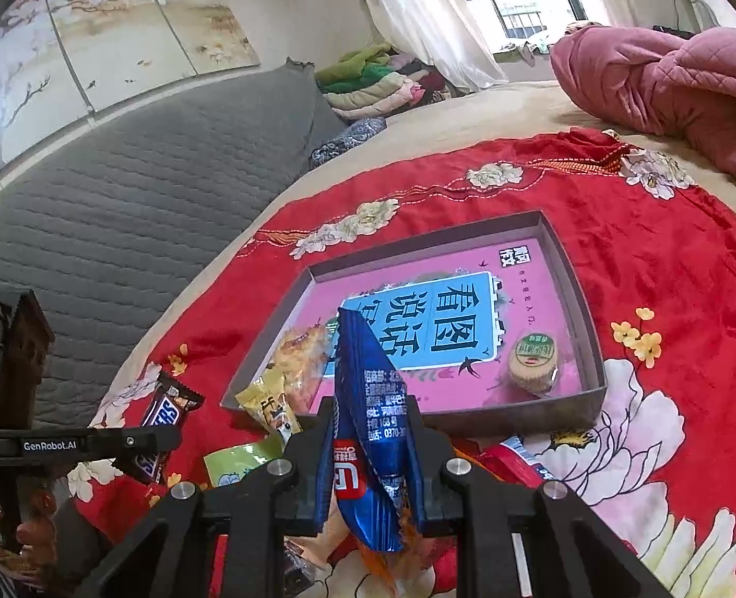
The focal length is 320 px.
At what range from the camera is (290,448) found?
8.5 cm

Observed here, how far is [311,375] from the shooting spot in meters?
0.264

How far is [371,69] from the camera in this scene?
1.545m

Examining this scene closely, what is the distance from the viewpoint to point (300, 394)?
246 mm

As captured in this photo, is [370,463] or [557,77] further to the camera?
[557,77]

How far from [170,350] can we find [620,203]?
663 mm

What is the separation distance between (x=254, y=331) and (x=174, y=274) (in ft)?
1.622

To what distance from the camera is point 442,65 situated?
1971 millimetres

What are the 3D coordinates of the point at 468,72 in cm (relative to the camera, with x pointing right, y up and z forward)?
(76.2, 176.9, 193.8)

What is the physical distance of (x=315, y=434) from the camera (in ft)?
0.299

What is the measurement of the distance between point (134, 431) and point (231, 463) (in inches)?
2.68

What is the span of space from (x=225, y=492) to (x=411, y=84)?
81.22 inches

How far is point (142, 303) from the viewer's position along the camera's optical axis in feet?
2.041

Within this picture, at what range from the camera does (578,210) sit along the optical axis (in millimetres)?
304

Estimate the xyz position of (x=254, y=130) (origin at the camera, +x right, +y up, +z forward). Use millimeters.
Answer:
(-445, 673, 1087)

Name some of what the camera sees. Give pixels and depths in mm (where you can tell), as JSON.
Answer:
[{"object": "small round cup", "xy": [532, 367], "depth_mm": 172}, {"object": "blue snack packet", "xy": [369, 422]}, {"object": "shallow pink-lined box", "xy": [585, 323], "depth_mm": 178}]

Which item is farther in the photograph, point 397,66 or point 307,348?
point 397,66

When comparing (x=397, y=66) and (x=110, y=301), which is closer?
(x=110, y=301)
